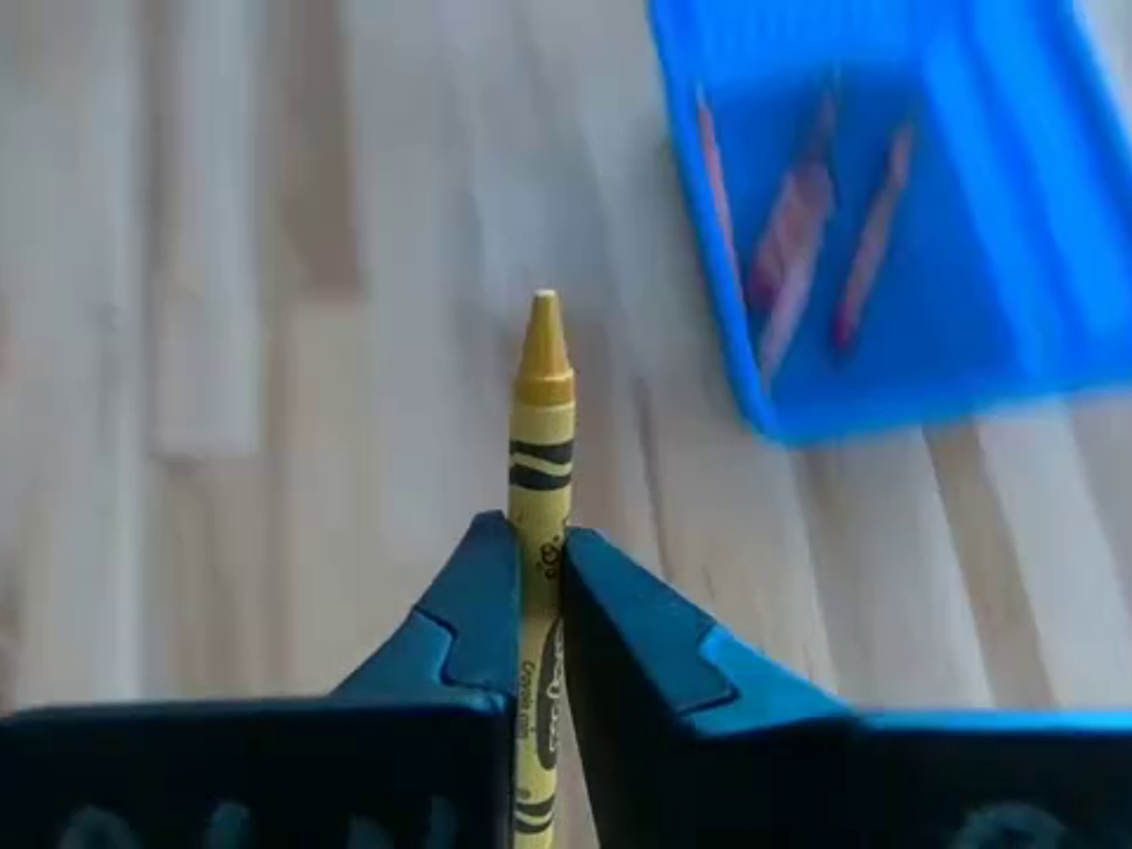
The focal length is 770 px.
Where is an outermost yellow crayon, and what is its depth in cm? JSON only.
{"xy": [545, 373], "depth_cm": 9.4}
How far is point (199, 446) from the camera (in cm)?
27.1
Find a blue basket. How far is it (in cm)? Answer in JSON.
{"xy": [1031, 305], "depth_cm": 23.6}
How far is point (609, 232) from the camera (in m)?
0.274
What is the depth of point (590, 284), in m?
0.271
